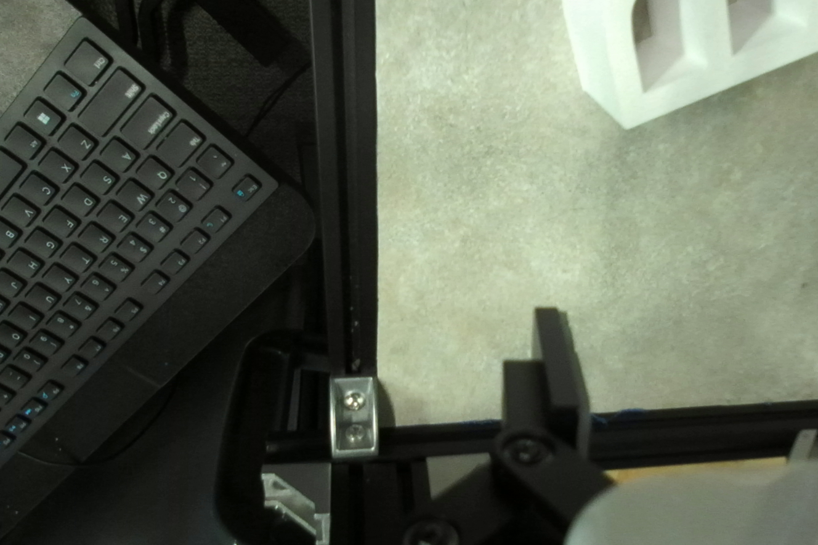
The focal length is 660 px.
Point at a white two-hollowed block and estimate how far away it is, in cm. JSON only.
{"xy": [674, 39], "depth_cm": 19.7}
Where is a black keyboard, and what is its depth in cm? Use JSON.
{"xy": [107, 189], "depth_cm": 37.7}
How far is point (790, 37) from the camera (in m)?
0.186
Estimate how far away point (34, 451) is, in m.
0.482
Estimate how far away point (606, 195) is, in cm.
25.0
